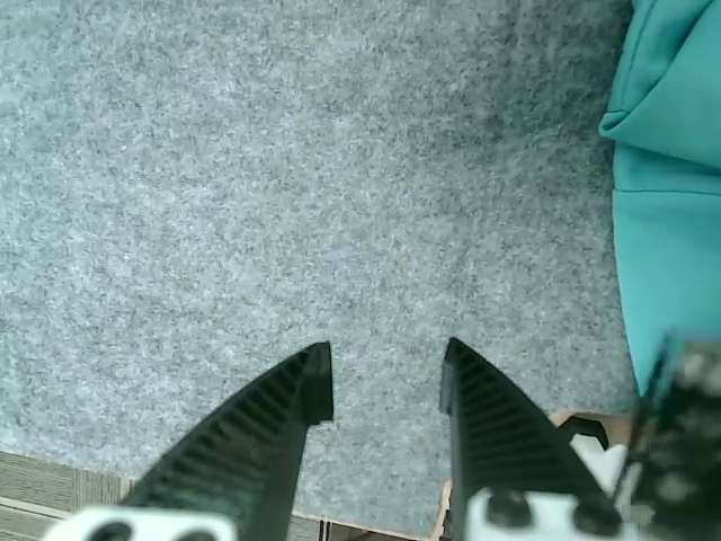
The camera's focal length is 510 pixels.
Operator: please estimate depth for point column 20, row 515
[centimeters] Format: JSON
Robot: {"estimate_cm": 112.9}
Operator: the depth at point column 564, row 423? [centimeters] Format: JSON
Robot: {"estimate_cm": 23.0}
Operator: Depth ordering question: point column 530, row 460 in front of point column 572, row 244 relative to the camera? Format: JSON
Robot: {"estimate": true}
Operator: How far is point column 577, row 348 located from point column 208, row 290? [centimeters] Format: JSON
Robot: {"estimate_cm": 16.3}
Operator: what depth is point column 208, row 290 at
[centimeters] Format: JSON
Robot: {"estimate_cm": 23.2}
